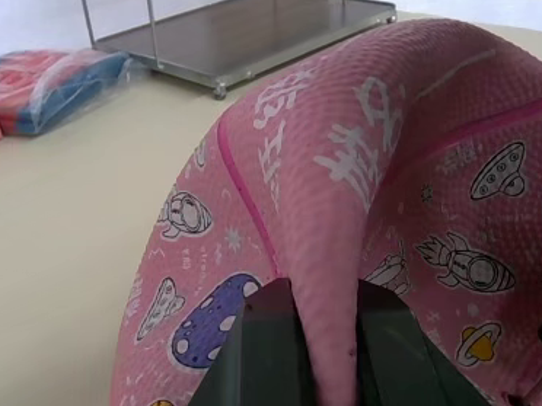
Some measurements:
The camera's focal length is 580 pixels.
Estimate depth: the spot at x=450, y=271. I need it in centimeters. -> About 13.2 centimetres
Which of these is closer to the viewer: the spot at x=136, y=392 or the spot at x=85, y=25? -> The spot at x=136, y=392
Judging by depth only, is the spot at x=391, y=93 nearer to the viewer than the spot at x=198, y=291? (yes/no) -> Yes
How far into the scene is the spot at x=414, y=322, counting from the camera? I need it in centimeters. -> About 7.5 centimetres
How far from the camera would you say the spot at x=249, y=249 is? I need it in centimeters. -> About 12.3 centimetres
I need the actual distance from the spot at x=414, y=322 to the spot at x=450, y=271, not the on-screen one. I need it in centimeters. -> About 6.1 centimetres
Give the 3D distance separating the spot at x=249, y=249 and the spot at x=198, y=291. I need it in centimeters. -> About 1.5 centimetres
